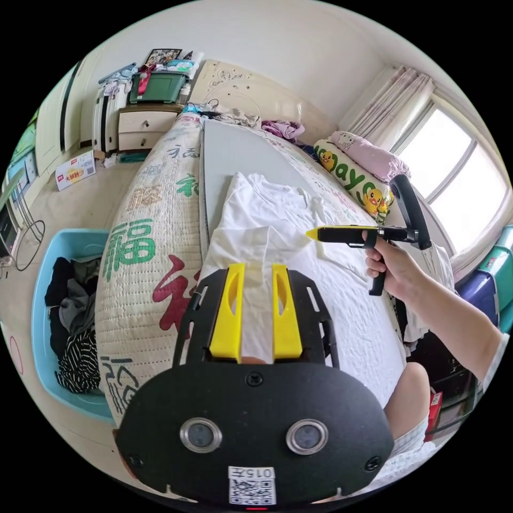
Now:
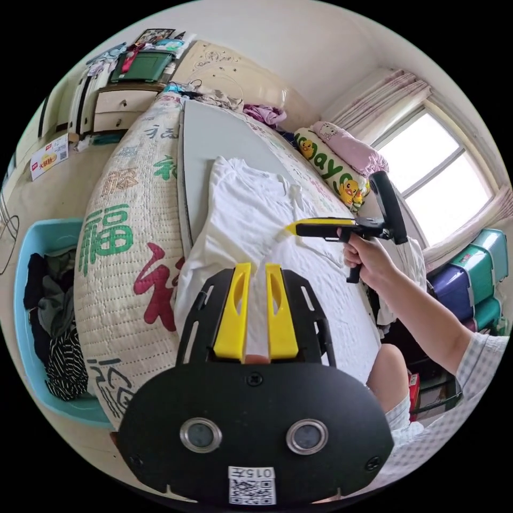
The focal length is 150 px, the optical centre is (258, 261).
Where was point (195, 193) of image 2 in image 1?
[214, 208]
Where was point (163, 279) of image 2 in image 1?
[181, 289]
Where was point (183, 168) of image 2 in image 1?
[204, 184]
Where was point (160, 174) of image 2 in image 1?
[182, 191]
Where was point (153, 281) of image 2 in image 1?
[171, 290]
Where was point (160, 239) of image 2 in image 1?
[181, 251]
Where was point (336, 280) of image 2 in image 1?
[362, 295]
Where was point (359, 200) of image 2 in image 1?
[384, 209]
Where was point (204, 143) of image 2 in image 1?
[225, 161]
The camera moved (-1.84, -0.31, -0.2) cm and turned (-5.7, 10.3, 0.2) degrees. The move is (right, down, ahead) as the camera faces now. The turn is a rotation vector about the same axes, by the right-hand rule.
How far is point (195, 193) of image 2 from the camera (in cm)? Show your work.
Same point in image 1: (214, 208)
Lens distortion: too large to triangulate
Estimated depth ≈ 29.9 cm
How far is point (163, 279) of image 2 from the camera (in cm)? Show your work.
Same point in image 1: (181, 289)
Lens distortion: too large to triangulate
Estimated depth ≈ 20.9 cm
